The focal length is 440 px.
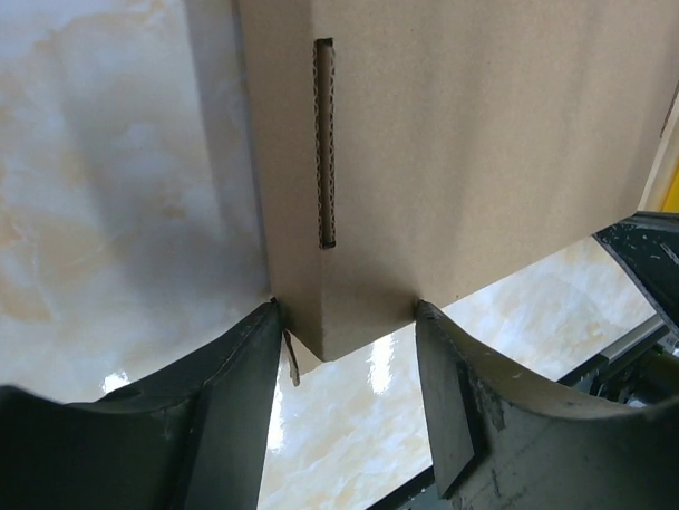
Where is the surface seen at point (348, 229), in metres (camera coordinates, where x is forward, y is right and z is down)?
(0.115, 0.002, -0.007)

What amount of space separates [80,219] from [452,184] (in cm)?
10.1

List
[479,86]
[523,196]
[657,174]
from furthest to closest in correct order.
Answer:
1. [657,174]
2. [523,196]
3. [479,86]

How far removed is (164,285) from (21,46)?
0.223 ft

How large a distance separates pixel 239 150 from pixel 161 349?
0.225 ft

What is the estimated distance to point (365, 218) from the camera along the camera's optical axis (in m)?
0.116

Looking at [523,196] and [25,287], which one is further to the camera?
[523,196]

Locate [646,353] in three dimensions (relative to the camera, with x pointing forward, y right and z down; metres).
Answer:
(0.454, 0.326, 0.104)

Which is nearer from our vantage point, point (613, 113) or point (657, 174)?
point (613, 113)

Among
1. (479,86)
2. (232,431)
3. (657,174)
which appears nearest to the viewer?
(232,431)

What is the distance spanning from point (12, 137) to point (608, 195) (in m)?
0.220

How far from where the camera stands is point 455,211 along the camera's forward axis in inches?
5.28

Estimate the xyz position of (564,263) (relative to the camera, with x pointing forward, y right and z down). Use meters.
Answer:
(0.284, 0.148, 0.006)

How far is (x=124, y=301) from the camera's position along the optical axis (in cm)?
12.7

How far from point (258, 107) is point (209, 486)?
0.089 metres

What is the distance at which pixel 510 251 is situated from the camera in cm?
16.7

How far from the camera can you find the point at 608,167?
0.183 metres

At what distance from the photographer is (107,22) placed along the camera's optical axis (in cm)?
9.8

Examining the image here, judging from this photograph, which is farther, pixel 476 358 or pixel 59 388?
pixel 59 388

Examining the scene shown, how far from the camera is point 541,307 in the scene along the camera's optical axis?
29.0 cm

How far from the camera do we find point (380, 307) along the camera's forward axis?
5.41 inches

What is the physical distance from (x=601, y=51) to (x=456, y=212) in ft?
0.238

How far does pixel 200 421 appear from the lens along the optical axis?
7.3 centimetres
